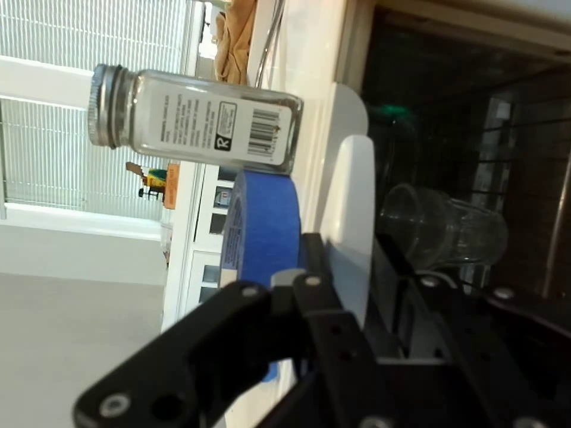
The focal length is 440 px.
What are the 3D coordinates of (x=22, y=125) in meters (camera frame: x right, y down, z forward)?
(-1.223, -0.414, 1.975)

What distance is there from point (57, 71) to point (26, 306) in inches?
44.64

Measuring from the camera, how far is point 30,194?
6.993 ft

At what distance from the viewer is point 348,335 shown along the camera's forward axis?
3.78 inches

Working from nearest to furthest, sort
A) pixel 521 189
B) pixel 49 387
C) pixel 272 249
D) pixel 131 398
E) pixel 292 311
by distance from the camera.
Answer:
pixel 131 398, pixel 292 311, pixel 272 249, pixel 521 189, pixel 49 387

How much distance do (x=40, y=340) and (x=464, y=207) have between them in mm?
2129

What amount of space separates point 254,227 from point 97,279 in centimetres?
242.1

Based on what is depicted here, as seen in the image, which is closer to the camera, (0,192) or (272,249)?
(272,249)

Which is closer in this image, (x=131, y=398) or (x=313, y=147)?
(x=131, y=398)

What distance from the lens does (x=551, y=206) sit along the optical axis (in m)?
0.28

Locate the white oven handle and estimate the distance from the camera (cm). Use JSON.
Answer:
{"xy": [355, 183], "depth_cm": 17.3}

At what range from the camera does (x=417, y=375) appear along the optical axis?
93 millimetres

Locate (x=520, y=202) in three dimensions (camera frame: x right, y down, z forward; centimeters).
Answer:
(16.2, -0.8, 30.9)

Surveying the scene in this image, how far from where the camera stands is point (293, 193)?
0.22 m

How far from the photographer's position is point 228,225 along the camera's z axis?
281 mm

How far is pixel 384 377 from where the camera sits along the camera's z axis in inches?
3.44

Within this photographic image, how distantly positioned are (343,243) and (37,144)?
2.24 meters

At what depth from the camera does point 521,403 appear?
7.5cm
